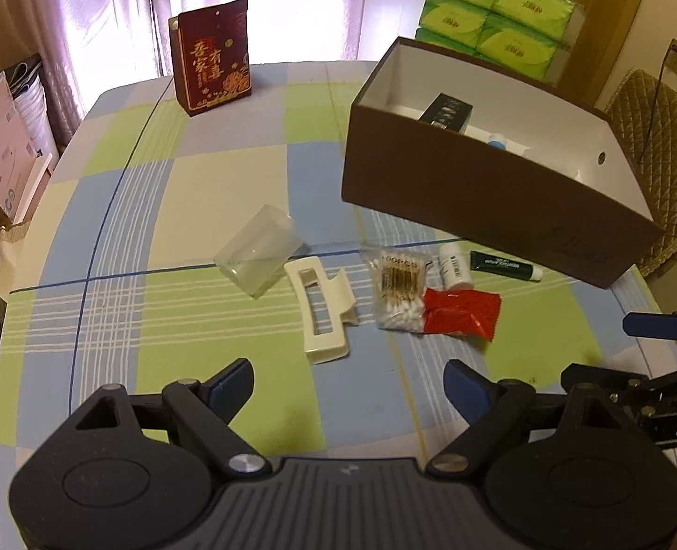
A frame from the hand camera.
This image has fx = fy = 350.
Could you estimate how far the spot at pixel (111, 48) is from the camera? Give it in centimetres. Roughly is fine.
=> Approximately 94 centimetres.
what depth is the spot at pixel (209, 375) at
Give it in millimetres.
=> Approximately 254 millimetres.
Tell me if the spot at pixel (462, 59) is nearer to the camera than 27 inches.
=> Yes.
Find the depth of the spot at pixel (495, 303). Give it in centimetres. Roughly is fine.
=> Approximately 27 centimetres.
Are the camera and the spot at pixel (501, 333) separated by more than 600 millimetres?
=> No.
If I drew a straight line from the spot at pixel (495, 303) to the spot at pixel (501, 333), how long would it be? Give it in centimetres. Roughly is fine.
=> Approximately 4 centimetres.
